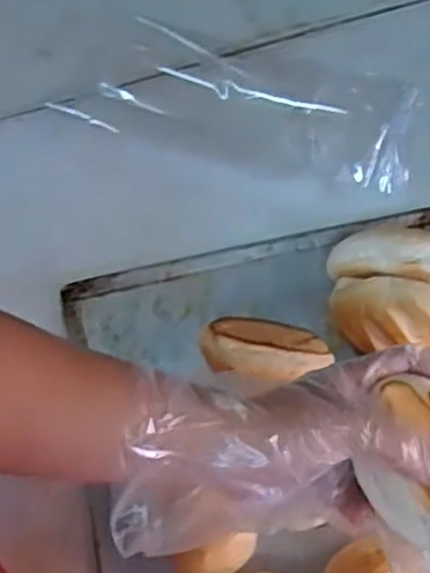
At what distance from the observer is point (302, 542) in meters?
0.540

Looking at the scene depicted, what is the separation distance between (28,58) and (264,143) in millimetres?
230

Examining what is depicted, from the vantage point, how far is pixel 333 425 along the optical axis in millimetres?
372

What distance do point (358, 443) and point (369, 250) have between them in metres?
0.229

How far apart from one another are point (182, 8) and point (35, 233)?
0.824ft

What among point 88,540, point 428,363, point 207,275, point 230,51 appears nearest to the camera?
point 428,363

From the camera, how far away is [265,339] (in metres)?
0.549

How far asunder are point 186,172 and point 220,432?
325 millimetres

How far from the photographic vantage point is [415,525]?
0.374m

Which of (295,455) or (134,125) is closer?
(295,455)

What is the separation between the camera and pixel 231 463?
0.368 metres

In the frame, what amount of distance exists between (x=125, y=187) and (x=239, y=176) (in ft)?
0.308

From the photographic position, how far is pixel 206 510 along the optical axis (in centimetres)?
38.1

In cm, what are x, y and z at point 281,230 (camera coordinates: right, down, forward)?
(5.5, -4.6, 63.1)

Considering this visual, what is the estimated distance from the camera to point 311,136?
2.091ft

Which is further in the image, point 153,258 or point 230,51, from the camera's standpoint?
point 230,51

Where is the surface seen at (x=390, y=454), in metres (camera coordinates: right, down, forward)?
(0.084, 0.080, 0.370)

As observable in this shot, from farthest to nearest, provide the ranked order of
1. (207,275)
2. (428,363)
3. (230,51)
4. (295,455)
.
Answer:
1. (230,51)
2. (207,275)
3. (428,363)
4. (295,455)

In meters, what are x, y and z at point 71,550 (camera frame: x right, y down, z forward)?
(-0.093, 0.174, 0.549)

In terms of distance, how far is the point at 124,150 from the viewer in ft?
2.163

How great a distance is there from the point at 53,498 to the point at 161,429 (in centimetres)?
23.8

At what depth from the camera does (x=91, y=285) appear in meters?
0.618
